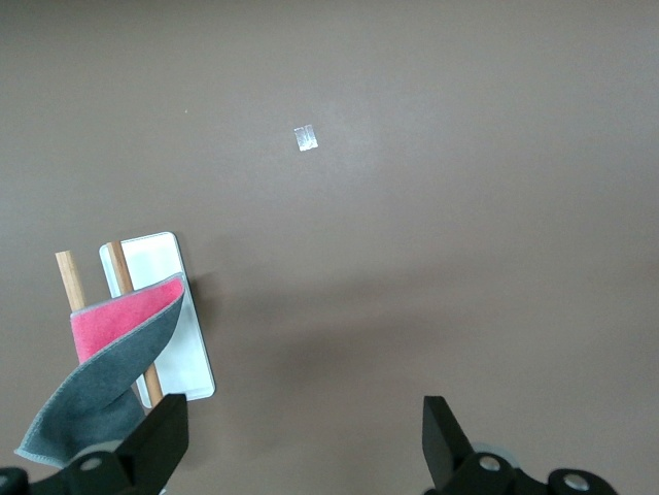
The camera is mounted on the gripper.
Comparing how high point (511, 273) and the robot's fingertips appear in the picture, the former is higher.
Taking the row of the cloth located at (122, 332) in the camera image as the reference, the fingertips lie below it.
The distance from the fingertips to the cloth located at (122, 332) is 34.2 cm.
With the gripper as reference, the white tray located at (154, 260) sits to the left.
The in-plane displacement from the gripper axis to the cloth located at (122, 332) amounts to 21.7 cm left and 4.8 cm down.
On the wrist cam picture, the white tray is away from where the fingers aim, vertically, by 1.7 cm up.
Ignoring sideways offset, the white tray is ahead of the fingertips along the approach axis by 38.3 cm.
